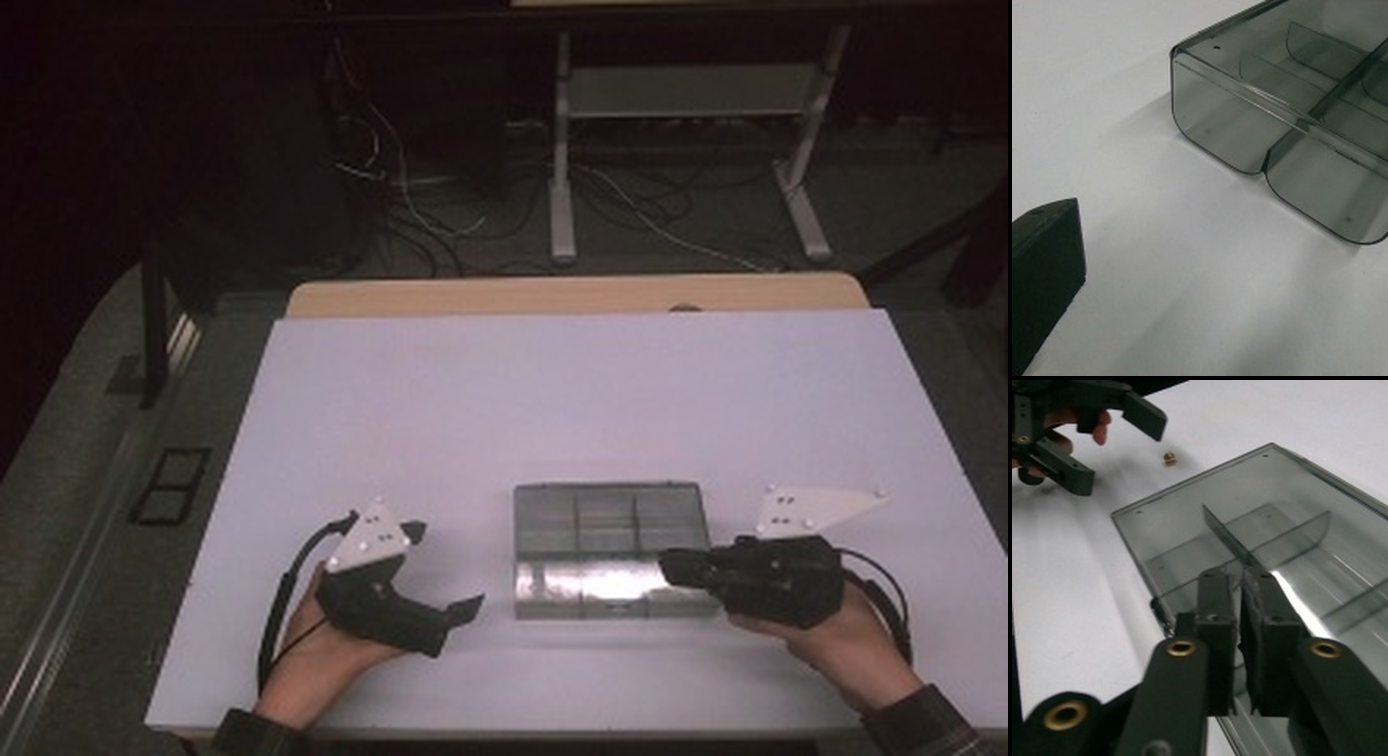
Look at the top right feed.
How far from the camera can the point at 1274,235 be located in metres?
0.156

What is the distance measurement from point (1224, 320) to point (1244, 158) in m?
0.076

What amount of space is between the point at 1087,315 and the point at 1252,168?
0.319ft

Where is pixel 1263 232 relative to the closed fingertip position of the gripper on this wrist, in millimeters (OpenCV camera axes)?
(14, 13, 44)

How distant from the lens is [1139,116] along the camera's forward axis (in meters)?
0.202

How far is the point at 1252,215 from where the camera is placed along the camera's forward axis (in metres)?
0.163

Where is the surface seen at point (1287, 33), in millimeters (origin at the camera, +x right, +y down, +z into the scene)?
(62, -109, 237)

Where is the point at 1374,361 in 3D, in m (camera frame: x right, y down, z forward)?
(0.066, 0.065, 0.124)

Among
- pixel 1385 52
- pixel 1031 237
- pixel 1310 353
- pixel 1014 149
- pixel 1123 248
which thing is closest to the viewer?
pixel 1031 237

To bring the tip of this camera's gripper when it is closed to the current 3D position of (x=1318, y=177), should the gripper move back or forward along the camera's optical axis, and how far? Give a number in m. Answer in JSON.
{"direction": "forward", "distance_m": 0.028}

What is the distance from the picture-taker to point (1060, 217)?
0.252 feet

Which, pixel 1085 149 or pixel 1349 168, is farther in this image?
pixel 1085 149

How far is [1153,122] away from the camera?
199 millimetres

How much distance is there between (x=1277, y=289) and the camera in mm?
140

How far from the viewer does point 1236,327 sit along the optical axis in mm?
129

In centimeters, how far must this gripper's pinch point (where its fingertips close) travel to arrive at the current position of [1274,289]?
4.6

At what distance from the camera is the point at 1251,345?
12.5 cm

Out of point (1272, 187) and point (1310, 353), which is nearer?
point (1310, 353)

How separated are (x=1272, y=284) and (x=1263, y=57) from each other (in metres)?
0.156

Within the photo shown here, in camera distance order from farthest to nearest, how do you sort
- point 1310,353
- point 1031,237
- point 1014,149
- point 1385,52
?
1. point 1385,52
2. point 1014,149
3. point 1310,353
4. point 1031,237

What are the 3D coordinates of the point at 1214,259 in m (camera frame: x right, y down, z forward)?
(0.007, 0.031, 0.147)

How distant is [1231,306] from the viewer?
13.4 cm

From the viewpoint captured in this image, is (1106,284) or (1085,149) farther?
(1085,149)

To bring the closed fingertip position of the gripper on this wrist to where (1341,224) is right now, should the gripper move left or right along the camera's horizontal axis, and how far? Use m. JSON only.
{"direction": "right", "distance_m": 0.048}

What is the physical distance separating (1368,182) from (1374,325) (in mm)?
58

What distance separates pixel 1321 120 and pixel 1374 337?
0.387ft

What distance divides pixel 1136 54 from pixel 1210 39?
0.291 ft
